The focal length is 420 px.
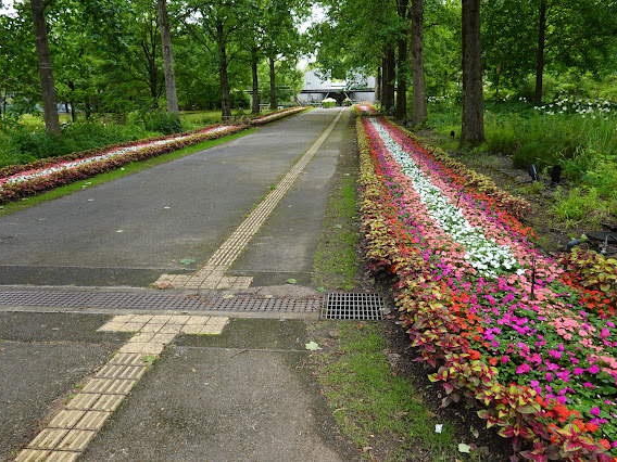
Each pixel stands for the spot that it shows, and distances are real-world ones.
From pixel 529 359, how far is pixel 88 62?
3070cm

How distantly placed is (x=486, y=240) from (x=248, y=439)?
11.8ft

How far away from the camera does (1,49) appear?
47.4ft

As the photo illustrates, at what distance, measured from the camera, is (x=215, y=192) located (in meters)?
9.40

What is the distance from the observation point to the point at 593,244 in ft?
16.1

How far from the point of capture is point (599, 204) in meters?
5.78

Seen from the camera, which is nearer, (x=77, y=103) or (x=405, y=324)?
(x=405, y=324)

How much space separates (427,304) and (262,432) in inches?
63.2

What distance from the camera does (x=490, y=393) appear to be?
7.79 ft

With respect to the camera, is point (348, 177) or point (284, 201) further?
point (348, 177)

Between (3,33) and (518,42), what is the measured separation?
23.8 metres

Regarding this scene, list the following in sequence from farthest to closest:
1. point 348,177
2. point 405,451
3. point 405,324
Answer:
point 348,177 → point 405,324 → point 405,451

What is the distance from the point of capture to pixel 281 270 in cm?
516

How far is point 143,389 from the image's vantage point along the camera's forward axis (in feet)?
9.71

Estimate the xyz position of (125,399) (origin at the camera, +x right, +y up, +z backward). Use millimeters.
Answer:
(-1250, -1153, -2862)

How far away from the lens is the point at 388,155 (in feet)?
38.4

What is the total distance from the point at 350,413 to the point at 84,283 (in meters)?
3.53

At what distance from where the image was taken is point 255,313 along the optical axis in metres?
4.06

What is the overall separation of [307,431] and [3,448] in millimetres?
1772

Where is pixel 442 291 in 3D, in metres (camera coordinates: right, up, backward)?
(1.15, -0.52, -3.61)

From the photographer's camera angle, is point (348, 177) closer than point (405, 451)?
No

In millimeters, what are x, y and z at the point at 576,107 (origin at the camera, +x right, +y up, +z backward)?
(8033, 3701, -12708)

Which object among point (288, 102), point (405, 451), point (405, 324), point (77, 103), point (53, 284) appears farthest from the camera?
point (288, 102)
